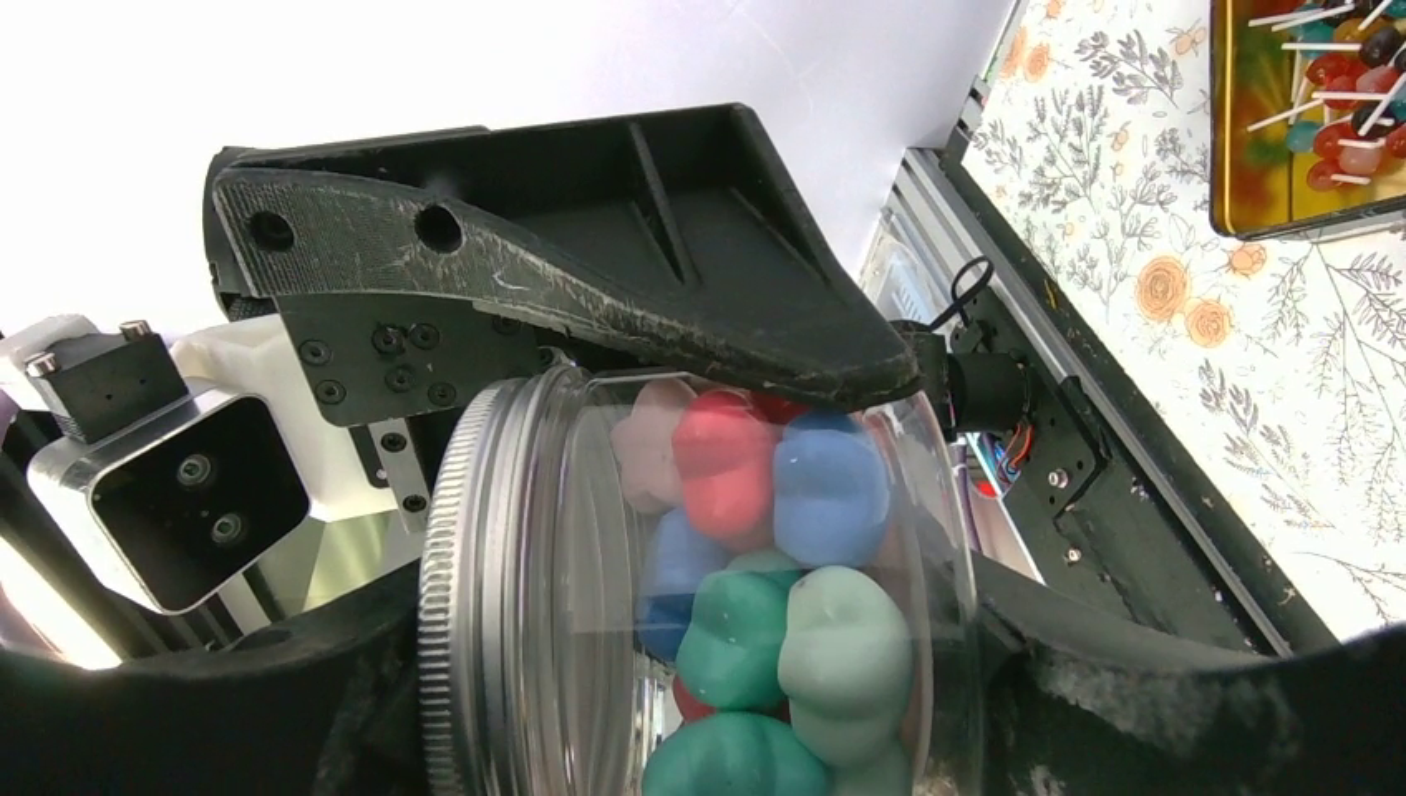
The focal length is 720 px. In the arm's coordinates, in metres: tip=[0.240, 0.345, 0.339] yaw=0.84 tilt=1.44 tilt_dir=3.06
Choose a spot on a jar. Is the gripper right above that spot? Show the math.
Jar: pixel (700, 596)
Going straight down, the gripper lands: right of the image
Error right in the image ≈ 0.060 m (as if seen from straight overhead; perspective puts the point's pixel left of the landing spot)
Error up in the image ≈ -0.007 m
Image right, in the arm's axes = (cos(yaw), sin(yaw)) = (cos(0.84), sin(0.84)) = (0.667, 0.745)
Image up, in the arm's axes = (-sin(yaw), cos(yaw)) = (-0.745, 0.667)
Move = error right × image right + error up × image up = 0.060 × (0.667, 0.745) + (-0.007) × (-0.745, 0.667) = (0.045, 0.040) m
New position = tip + move = (0.240, 0.345) + (0.045, 0.040) = (0.285, 0.385) m
Length of the move = √(0.045² + 0.040²) = 0.060 m
Lined up (within 0.02 m)? 0.060 ≥ 0.02, so no
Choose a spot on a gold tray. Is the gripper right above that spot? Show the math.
Gold tray: pixel (1267, 206)
Going straight down, the gripper lands: right of the image
Error right in the image ≈ -0.126 m
Error up in the image ≈ 0.118 m
Image right, in the arm's axes = (cos(yaw), sin(yaw)) = (cos(0.84), sin(0.84)) = (0.667, 0.745)
Image up, in the arm's axes = (-sin(yaw), cos(yaw)) = (-0.745, 0.667)
Move = error right × image right + error up × image up = -0.126 × (0.667, 0.745) + 0.118 × (-0.745, 0.667) = (-0.172, -0.015) m
New position = tip + move = (0.240, 0.345) + (-0.172, -0.015) = (0.068, 0.330) m
Length of the move = √((-0.172)² + (-0.015)²) = 0.173 m
Lined up (within 0.02 m)? 0.173 ≥ 0.02, so no
